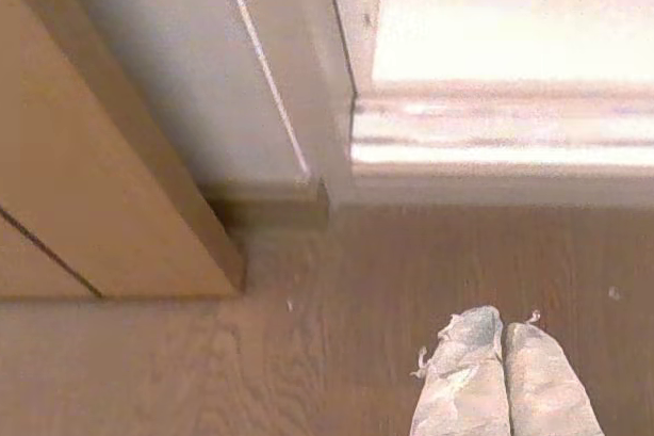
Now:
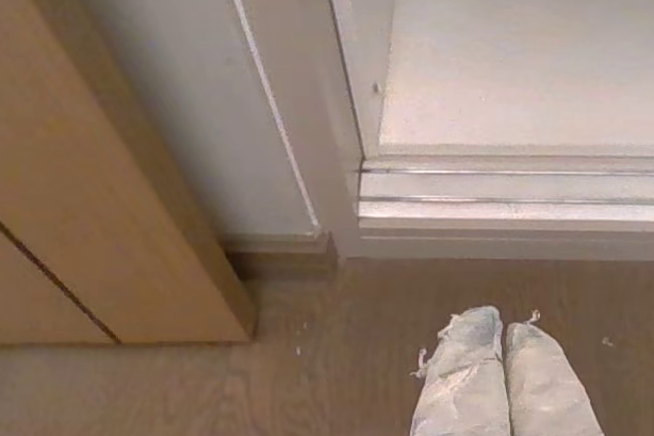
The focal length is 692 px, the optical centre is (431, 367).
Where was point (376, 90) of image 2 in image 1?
[368, 20]
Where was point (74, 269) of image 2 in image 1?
[45, 222]
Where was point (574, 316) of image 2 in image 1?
[579, 266]
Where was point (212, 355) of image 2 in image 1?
[199, 309]
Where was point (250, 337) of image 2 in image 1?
[239, 290]
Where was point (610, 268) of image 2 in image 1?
[619, 214]
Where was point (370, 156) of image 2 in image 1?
[362, 92]
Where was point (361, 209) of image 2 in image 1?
[354, 152]
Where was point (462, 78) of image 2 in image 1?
[462, 5]
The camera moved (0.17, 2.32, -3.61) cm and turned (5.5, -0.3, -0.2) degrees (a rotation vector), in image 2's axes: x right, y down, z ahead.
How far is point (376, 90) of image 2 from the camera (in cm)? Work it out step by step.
In image 1: (368, 20)
Lens distortion: small
Without the rotation = (368, 20) rotated by (-5.5, 0.3, 0.2) degrees = (375, 99)
Disparity in y = 99 - 90 = 9 px, too small to triangulate
Depth by eye ~ 83.8 cm
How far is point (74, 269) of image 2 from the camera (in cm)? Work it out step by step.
In image 1: (45, 222)
Lens distortion: small
Without the rotation = (45, 222) rotated by (-5.5, 0.3, 0.2) degrees = (56, 289)
Disparity in y = 289 - 269 = 20 px
Pixels from centre = 289 - 367 = -78 px
Depth = (focal length * move down - pixels from centre * move ahead) / disparity = (692 * 2.32 - (-78) * (-3.61)) / 20 = (1605.44 - 281.58) / 20 = 1323.86 / 20 = 66.2 cm
